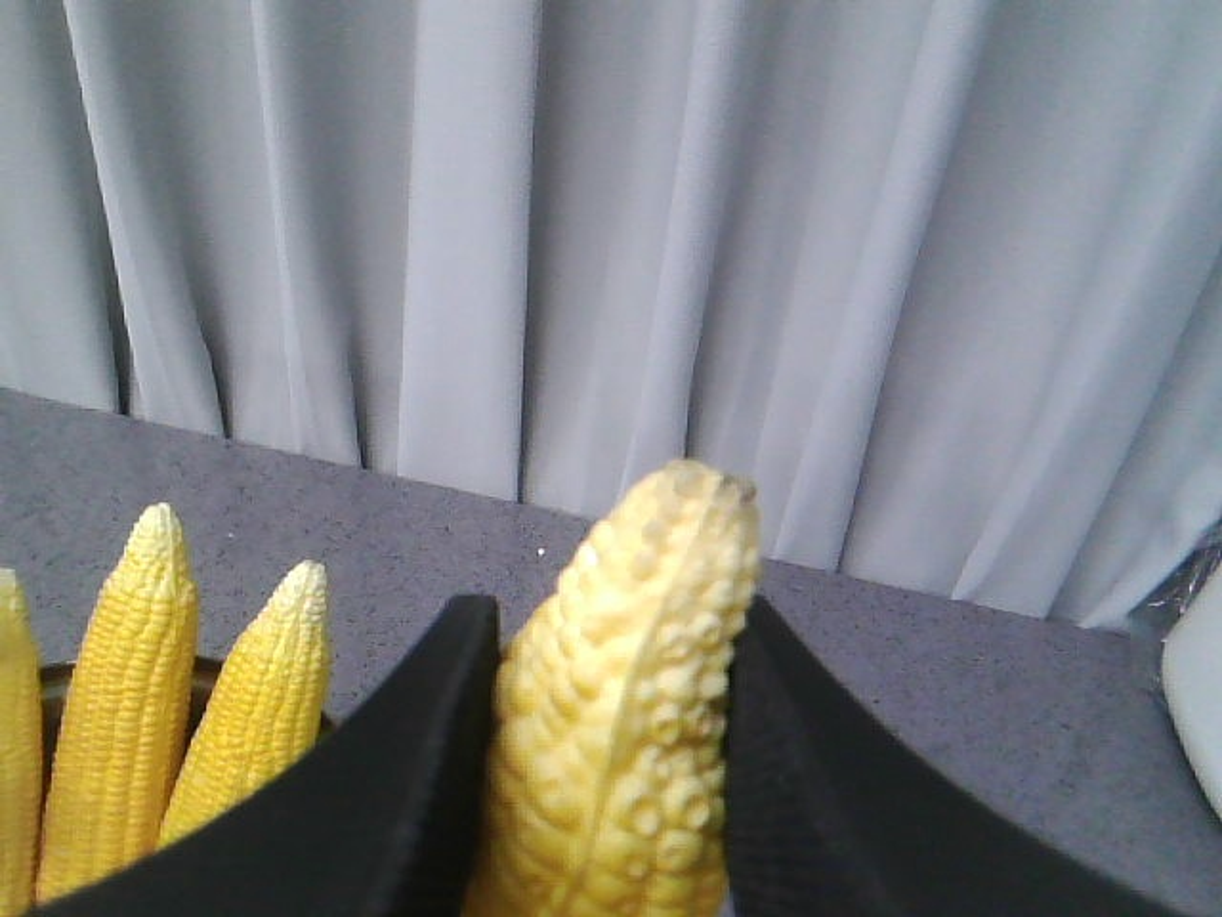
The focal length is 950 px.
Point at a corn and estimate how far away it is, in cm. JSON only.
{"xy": [604, 812], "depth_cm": 8.7}
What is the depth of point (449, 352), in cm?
69.0
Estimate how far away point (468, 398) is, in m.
0.709
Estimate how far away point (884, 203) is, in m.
0.553
